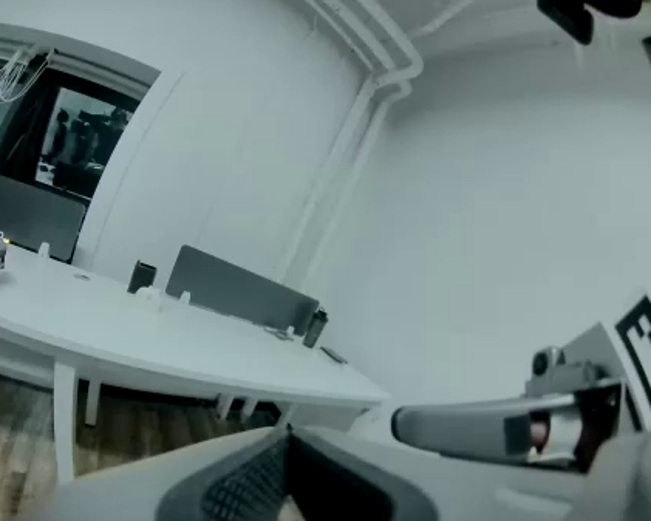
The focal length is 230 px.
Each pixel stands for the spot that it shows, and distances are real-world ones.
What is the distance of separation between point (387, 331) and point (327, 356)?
1.169ft

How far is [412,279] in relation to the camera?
49.90 inches

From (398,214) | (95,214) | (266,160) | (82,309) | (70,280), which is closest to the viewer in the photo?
(82,309)

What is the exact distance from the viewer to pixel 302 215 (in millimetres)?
1463

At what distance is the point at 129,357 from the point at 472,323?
1.252m

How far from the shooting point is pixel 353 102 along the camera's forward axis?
5.264 ft

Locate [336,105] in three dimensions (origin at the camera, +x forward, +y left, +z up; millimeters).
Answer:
(1532, -104, 1060)

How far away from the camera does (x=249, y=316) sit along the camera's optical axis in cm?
106.9

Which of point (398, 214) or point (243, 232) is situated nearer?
point (243, 232)

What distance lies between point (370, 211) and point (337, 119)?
0.658 m

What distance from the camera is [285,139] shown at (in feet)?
4.454

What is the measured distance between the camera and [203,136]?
110.4cm

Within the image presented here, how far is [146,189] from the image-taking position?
0.966 meters

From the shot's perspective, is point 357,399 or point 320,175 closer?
point 357,399

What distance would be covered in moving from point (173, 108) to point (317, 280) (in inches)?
51.70

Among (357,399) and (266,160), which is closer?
(357,399)

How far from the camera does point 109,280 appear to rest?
26.33 inches

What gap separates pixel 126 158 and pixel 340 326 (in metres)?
1.520

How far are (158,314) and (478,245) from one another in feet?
4.692

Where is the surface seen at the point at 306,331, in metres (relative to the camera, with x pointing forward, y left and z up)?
(1.156, 0.089, -0.363)

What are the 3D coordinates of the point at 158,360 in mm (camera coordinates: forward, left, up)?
(397, 366, -213)

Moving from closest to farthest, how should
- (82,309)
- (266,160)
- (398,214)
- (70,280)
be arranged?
1. (82,309)
2. (70,280)
3. (266,160)
4. (398,214)

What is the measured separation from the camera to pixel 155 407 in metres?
0.907
